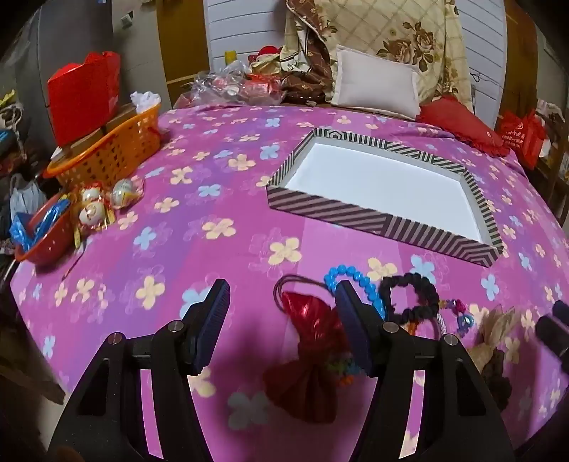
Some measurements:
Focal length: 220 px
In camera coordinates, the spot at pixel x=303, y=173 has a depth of 34.0 centimetres.
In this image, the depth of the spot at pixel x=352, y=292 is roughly 10.3 centimetres.
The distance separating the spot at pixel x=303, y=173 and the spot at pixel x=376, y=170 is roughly 13.2 centimetres.
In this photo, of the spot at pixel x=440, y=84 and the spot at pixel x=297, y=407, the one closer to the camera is the spot at pixel x=297, y=407.
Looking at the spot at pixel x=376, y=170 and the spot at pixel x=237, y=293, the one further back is the spot at pixel x=376, y=170.
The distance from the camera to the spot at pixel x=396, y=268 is 21.3 centimetres.
